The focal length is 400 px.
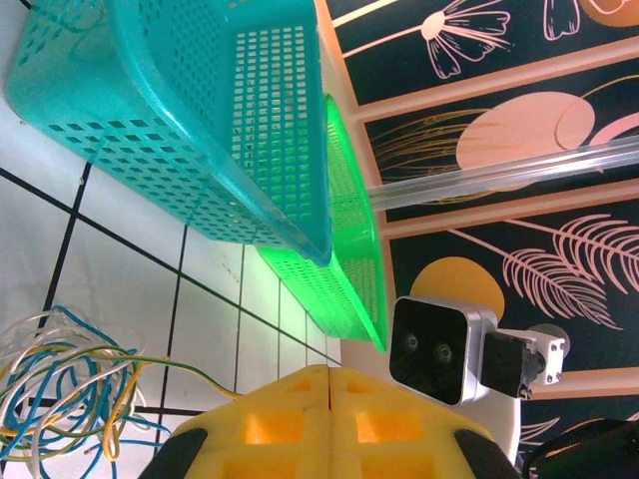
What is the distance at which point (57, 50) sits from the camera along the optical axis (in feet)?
0.566

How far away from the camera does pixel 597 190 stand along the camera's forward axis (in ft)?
2.590

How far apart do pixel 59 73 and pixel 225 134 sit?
23.6cm

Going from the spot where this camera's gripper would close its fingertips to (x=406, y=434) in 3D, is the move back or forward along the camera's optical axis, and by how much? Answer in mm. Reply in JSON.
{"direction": "back", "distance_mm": 23}

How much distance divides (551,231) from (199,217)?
0.745m

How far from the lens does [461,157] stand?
2.700ft

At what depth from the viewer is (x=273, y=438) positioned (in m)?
0.072

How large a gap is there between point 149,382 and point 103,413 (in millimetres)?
57

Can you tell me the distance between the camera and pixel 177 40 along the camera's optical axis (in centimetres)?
35.5

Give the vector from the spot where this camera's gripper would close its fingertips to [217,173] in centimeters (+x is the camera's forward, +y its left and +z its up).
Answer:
(8.6, 4.7, 6.5)

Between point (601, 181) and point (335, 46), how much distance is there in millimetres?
611

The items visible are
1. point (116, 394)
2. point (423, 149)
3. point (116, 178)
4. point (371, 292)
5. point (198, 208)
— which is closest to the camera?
point (116, 394)

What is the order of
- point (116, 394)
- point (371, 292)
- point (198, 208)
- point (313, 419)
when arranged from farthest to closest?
point (371, 292) > point (198, 208) > point (116, 394) > point (313, 419)

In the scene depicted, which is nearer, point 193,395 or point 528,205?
point 193,395

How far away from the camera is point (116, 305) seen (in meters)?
0.244

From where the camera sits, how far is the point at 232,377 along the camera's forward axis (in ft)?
1.178

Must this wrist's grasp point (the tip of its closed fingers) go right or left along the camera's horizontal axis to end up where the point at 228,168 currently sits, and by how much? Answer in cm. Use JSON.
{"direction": "left", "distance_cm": 4.4}

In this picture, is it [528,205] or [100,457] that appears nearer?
[100,457]

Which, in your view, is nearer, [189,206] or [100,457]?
[100,457]

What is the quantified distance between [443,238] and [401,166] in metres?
0.180

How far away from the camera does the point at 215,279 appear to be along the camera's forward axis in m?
0.359

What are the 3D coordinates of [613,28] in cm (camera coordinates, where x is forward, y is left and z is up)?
(56.9, -43.0, 31.0)

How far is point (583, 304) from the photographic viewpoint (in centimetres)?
71.5

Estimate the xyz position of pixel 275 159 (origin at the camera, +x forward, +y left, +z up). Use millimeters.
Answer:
(388, 42, 81)

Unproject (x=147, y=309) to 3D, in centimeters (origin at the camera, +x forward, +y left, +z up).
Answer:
(26.9, 11.7, -4.7)

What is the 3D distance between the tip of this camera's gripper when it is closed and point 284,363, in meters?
0.403

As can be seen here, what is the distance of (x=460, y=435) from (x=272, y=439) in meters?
0.033
